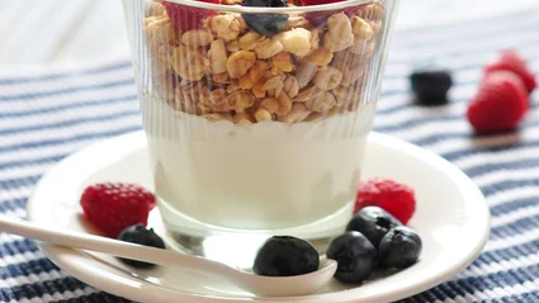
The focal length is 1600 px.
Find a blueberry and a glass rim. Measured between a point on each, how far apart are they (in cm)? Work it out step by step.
Blueberry: at (285, 257), depth: about 46.5 cm
Glass rim: at (249, 9), depth: about 45.1 cm
Difference across the image: about 7.2 cm
Depth difference = 46.5 - 45.1 = 1.4 cm
Total distance = sqrt(difference across the image^2 + depth difference^2) = sqrt(7.2^2 + 1.4^2) = 7.3 cm
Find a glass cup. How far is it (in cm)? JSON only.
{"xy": [255, 88], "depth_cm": 46.0}
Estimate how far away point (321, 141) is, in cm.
48.4
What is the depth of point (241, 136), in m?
0.473
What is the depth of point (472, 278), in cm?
50.5
